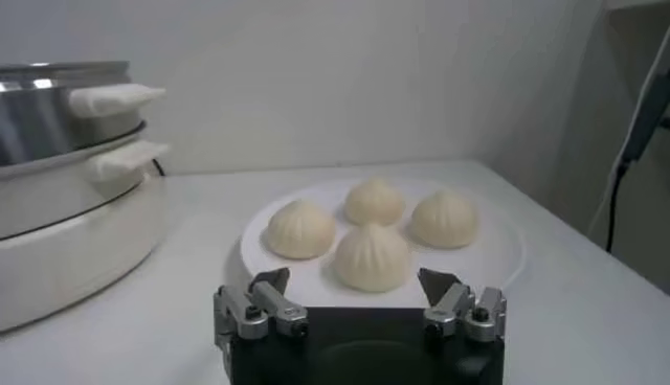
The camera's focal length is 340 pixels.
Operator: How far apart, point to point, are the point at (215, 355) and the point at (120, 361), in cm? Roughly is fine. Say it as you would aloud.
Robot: eight centimetres
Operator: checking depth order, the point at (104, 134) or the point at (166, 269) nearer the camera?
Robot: the point at (104, 134)
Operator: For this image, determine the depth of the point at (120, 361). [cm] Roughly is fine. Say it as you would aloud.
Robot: twenty-nine centimetres
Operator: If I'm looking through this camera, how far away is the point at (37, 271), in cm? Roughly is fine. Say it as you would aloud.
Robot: thirty centimetres
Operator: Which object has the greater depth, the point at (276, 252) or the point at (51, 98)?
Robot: the point at (276, 252)
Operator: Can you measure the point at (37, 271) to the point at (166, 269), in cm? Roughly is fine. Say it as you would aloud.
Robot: thirteen centimetres
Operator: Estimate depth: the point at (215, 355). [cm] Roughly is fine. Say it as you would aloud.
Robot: twenty-nine centimetres
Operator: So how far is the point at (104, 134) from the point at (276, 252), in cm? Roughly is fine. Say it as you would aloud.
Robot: twenty-one centimetres
